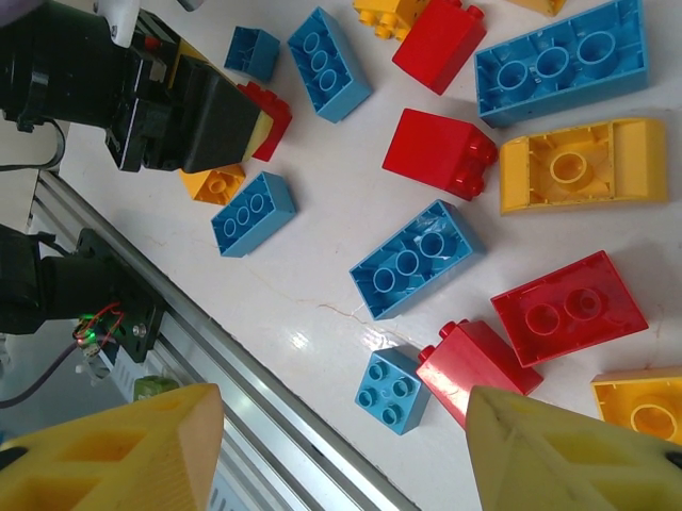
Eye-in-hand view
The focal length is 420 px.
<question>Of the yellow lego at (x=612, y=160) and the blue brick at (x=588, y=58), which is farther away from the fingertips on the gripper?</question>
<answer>the blue brick</answer>
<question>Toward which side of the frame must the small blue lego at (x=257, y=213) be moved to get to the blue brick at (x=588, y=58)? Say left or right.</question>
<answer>right</answer>
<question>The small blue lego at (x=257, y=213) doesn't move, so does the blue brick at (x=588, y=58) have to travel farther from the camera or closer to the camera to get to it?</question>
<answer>farther</answer>
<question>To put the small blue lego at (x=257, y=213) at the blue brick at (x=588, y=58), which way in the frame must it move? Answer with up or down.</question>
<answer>up</answer>
